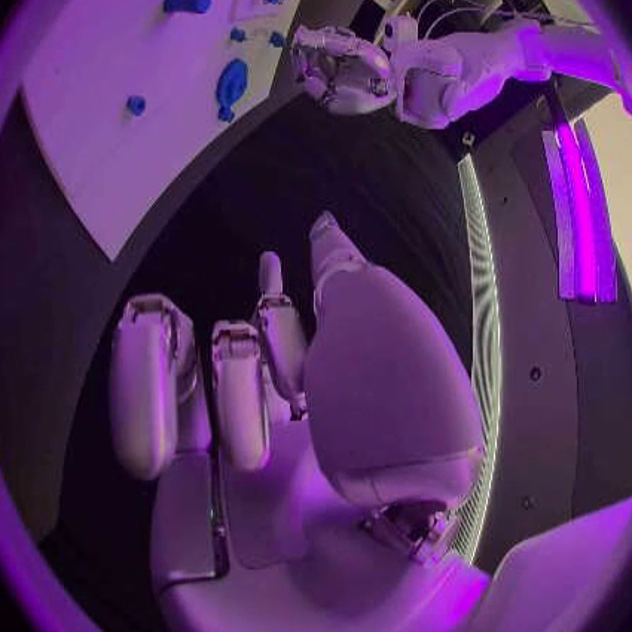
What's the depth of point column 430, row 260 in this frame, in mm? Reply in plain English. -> In this image, the depth of point column 430, row 260 is roughly 1093 millimetres.
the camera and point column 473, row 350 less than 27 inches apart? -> no
